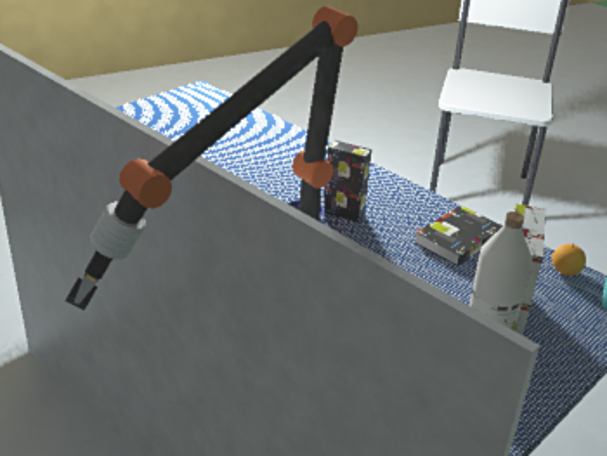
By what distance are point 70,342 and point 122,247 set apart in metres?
0.967

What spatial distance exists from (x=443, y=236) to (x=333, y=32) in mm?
541

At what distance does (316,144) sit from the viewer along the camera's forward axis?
5.243ft

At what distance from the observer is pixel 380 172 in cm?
204.4

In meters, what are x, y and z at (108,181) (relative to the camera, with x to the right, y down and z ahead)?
(-0.412, -0.100, 1.695)

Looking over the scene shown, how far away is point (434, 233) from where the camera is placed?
1.763m

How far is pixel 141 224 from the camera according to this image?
132.9 cm

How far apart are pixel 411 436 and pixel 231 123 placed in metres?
0.603

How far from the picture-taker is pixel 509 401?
110.4cm

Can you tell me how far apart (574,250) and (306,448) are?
2.293 ft

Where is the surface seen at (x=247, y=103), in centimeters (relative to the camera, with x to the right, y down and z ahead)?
(-9.7, -21.6, 137.4)

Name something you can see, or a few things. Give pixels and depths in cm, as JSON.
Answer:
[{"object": "book", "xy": [456, 234], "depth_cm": 176.2}, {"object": "box", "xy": [347, 181], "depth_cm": 179.0}]

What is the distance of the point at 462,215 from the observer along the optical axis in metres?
1.832

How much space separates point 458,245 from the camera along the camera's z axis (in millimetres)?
1727

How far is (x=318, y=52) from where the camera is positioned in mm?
1462
